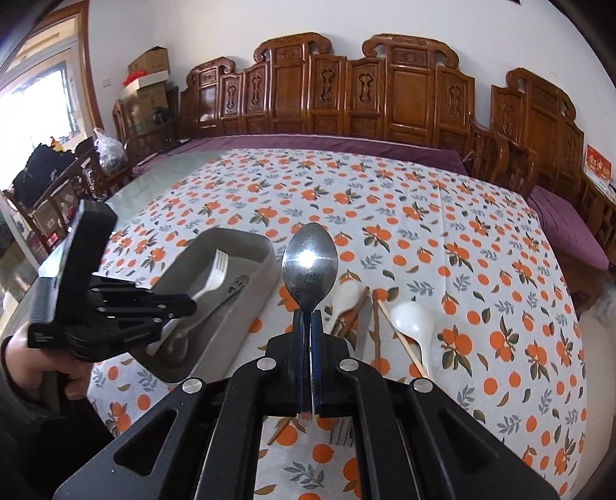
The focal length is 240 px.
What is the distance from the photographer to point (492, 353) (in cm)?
20.1

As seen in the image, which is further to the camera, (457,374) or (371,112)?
(371,112)

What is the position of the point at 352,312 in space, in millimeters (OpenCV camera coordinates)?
(54, 62, 270)

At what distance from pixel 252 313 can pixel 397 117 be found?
1.226 m

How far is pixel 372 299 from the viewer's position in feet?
0.919

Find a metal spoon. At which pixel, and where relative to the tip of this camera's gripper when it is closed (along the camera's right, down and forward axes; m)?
[310, 265], offset (0.001, -0.033, -0.003)

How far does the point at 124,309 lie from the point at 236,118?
64.92 inches

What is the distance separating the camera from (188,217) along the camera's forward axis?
456mm

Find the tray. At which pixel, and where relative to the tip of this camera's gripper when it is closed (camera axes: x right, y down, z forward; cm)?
[254, 277], offset (-5.7, -1.7, 11.9)

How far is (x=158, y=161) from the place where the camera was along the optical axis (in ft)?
4.064

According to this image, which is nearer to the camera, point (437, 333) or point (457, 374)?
point (457, 374)

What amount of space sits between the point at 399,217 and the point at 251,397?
40.0 cm

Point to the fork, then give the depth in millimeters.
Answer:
[214, 275], 286 millimeters

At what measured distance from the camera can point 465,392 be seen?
0.178m

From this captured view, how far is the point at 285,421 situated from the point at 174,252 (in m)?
0.331

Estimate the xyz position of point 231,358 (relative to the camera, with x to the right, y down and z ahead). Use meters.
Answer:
(-0.081, 0.107, 0.232)

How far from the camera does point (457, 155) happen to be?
2.998ft

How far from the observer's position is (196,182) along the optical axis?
23.38 inches

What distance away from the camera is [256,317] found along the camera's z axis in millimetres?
273

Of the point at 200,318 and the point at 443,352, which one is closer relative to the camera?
the point at 443,352
